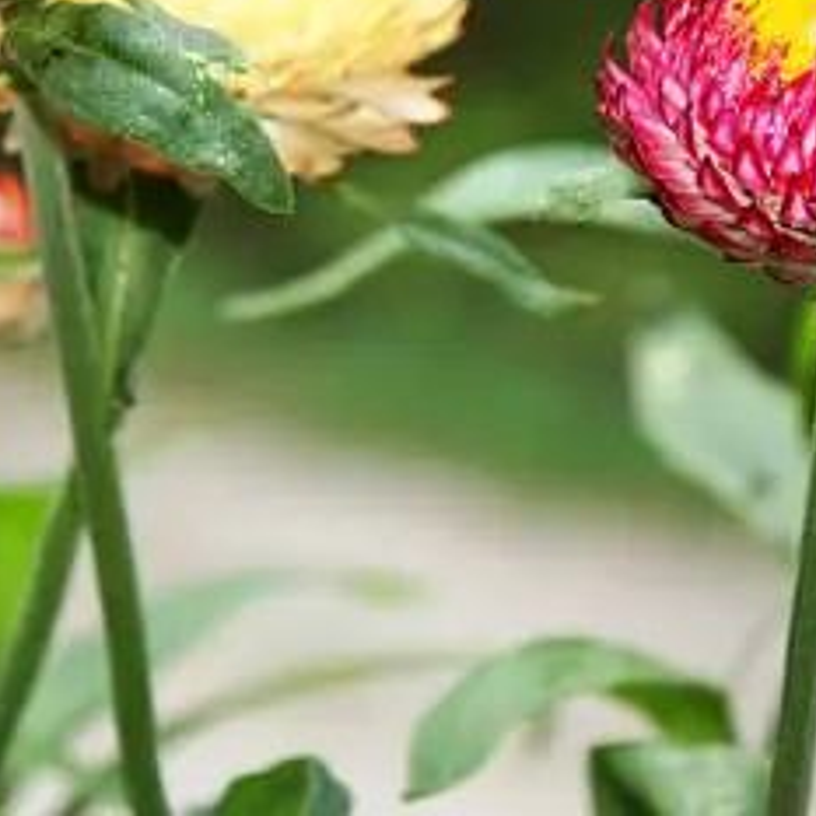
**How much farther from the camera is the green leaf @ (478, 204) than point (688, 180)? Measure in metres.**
roughly 0.120 m

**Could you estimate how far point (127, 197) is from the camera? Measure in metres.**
roughly 0.514 m

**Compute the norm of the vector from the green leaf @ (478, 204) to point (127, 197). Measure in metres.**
roughly 0.059 m

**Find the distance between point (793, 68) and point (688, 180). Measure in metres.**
roughly 0.013 m

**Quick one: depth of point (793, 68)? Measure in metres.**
roughly 0.440 m

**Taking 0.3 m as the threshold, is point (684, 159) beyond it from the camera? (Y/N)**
Y

